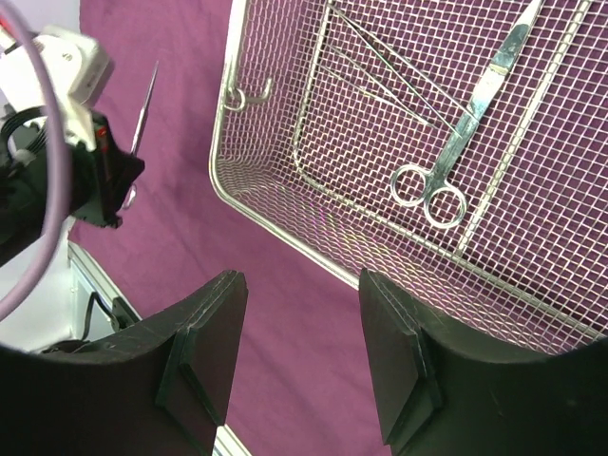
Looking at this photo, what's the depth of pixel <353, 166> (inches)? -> 11.1
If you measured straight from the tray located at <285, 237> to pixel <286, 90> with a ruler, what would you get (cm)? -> 12.5
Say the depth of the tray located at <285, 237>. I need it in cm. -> 25.2
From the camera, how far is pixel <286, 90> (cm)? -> 29.8
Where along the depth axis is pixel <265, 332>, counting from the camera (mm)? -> 383
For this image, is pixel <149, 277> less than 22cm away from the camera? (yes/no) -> no
